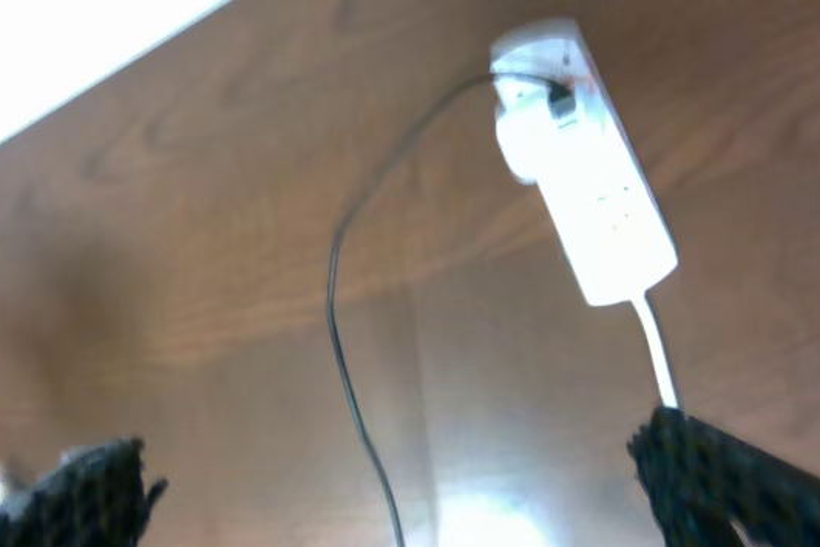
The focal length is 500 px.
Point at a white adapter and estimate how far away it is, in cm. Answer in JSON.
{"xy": [564, 139], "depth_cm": 33.5}
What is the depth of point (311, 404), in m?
0.446
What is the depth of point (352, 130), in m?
0.451
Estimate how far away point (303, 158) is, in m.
0.467
